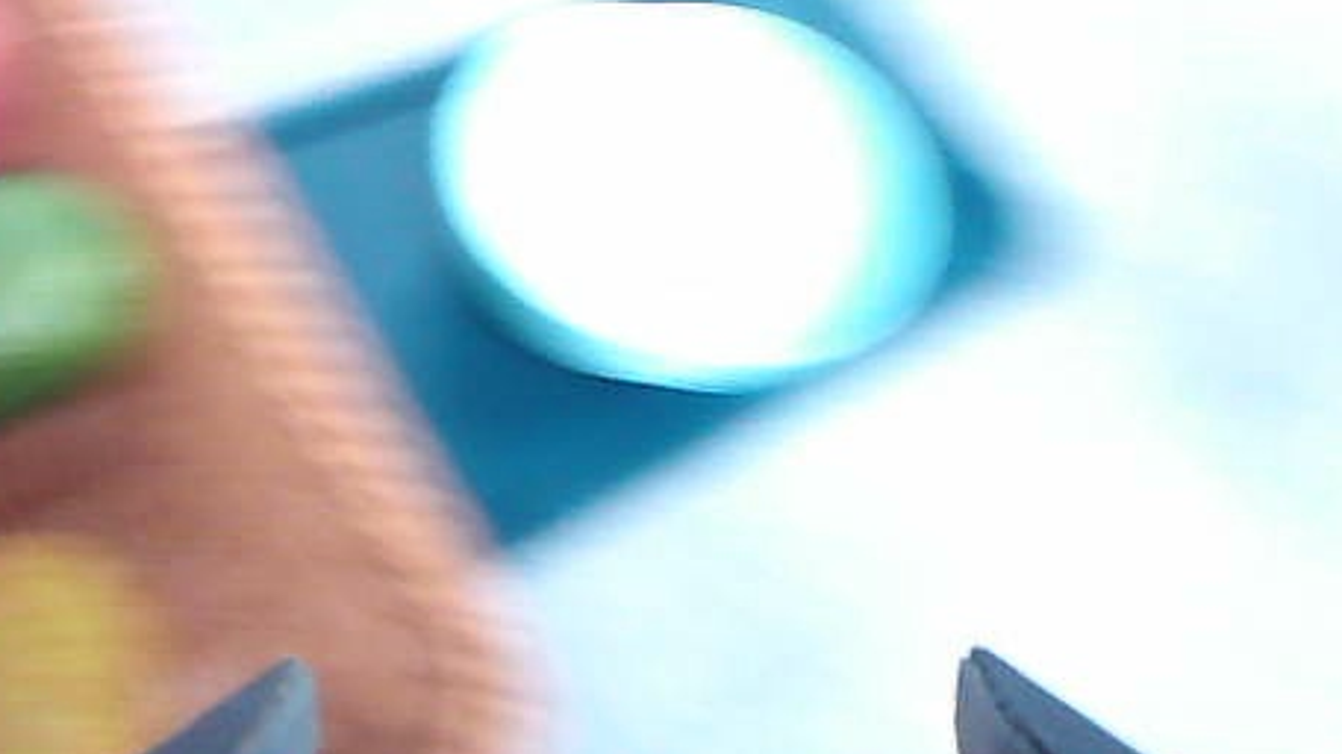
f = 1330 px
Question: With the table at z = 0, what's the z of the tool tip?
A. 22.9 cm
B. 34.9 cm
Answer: A.

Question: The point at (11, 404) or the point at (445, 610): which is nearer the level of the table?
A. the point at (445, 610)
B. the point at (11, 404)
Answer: B.

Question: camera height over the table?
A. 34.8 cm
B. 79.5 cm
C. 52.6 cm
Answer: A.

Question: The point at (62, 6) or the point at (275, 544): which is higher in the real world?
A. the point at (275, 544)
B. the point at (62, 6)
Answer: B.

